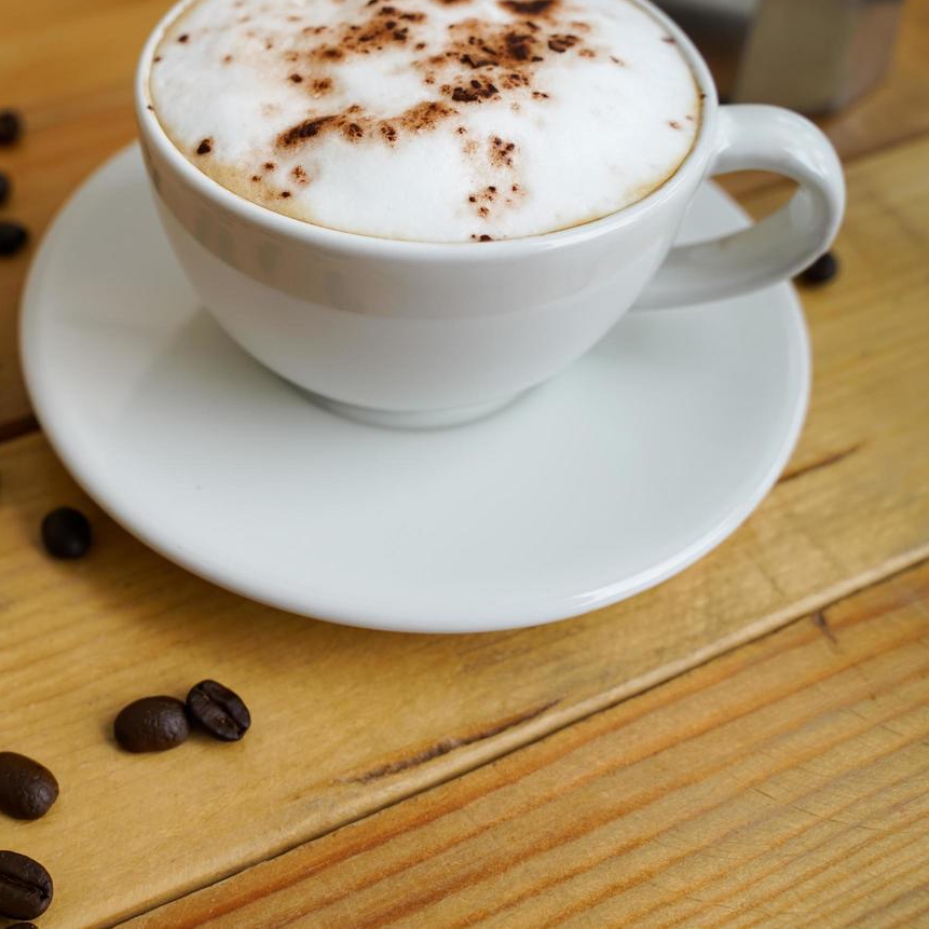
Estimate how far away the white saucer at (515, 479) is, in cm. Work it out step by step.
Opposite edges: (20, 301), (788, 464)
Actual size ≈ 12.9 cm
Size in pixels = √((788 − 20)² + (464 − 301)²) = 785 px
Focal length ≈ 2040 px
Depth = focal length × actual size ÷ size in pixels = 2040 × 12.9 ÷ 785 = 33.5 cm
